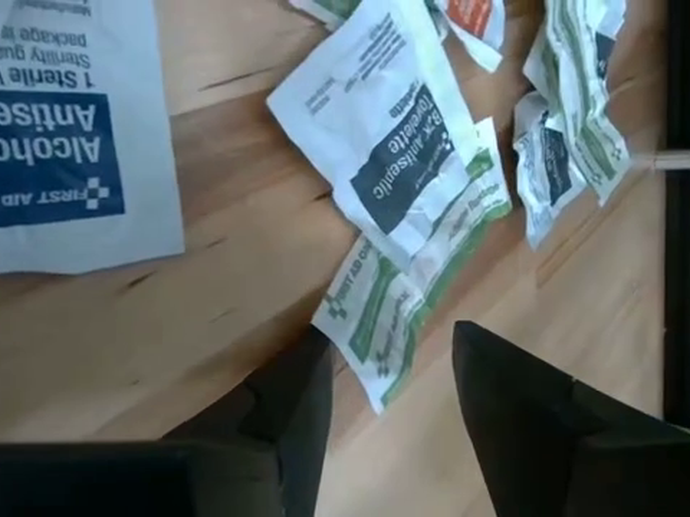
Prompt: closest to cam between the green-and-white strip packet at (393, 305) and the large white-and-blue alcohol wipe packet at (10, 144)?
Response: The large white-and-blue alcohol wipe packet

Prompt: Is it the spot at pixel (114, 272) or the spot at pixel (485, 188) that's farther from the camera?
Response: The spot at pixel (485, 188)

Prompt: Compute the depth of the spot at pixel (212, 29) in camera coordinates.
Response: 3.3 inches

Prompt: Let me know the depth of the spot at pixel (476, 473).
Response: 6.7 inches

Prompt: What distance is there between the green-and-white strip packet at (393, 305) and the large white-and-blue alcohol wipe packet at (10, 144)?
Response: 3.4 inches

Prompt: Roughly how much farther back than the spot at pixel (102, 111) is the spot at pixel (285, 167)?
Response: 1.1 inches

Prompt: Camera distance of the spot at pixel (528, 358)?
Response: 3.3 inches

